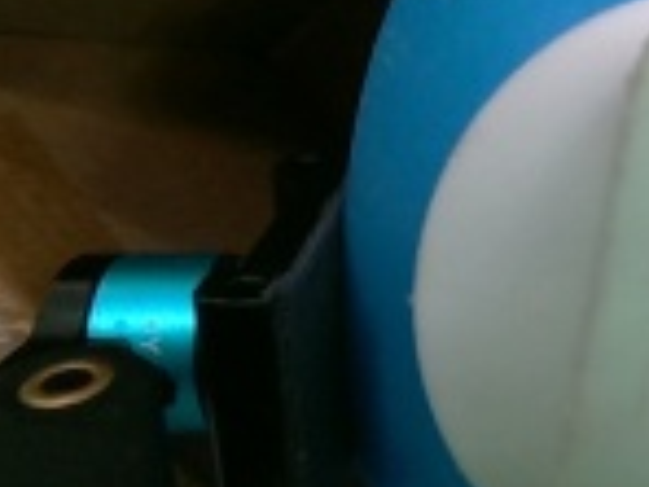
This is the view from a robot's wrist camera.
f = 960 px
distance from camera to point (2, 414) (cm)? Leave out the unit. 7.4
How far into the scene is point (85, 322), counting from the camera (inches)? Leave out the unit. 3.4
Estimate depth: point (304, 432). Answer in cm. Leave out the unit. 8.4
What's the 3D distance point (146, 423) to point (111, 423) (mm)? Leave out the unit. 2
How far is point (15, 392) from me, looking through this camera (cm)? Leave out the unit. 7.7
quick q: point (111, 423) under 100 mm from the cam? yes
